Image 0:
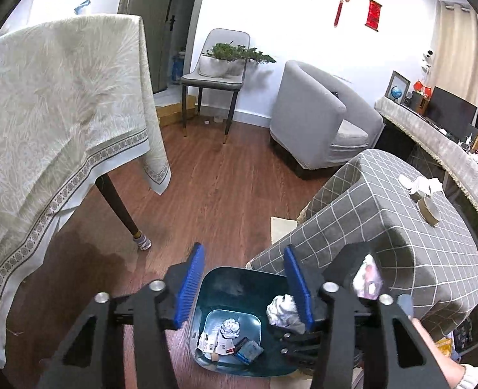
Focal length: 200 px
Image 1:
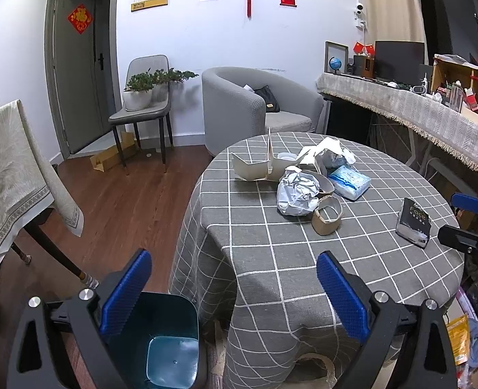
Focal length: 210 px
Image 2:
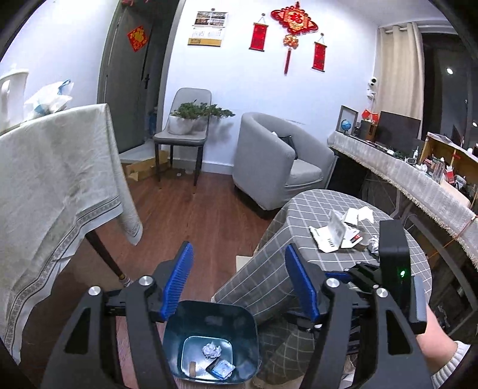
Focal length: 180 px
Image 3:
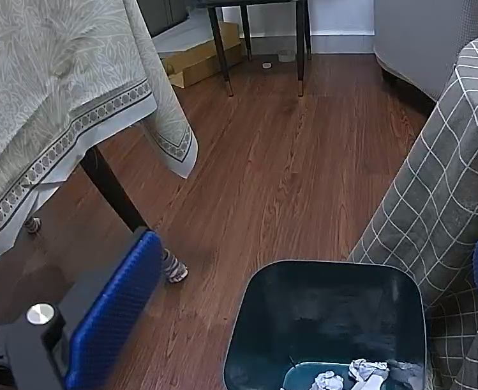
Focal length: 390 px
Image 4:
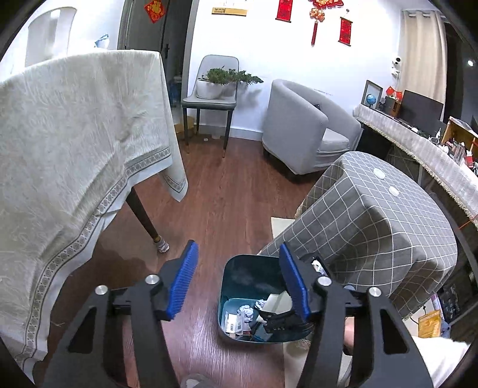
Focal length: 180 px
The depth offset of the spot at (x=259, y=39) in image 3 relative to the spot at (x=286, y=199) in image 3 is thirty-two inches.
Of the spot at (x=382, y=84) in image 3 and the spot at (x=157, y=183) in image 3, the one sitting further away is the spot at (x=382, y=84) in image 3.
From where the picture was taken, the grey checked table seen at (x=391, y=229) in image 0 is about nine inches away.
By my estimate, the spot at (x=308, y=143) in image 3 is forty-eight inches from the camera.
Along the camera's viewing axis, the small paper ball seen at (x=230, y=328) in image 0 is nineteen inches out.
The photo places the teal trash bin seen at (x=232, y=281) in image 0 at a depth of seventeen inches.
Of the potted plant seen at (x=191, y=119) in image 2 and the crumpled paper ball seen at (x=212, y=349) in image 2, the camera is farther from the potted plant.
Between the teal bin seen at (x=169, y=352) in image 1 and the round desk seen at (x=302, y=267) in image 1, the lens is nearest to the round desk.
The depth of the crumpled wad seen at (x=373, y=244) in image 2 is twelve inches.
